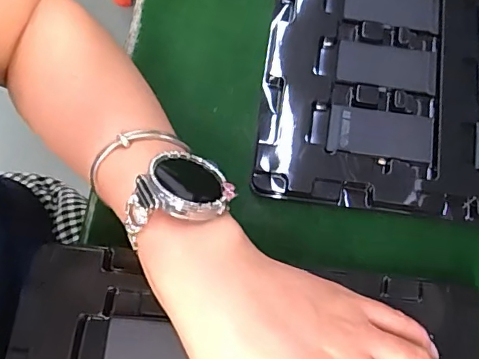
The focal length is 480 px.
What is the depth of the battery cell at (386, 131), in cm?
35.4
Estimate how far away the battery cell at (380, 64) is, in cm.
37.0
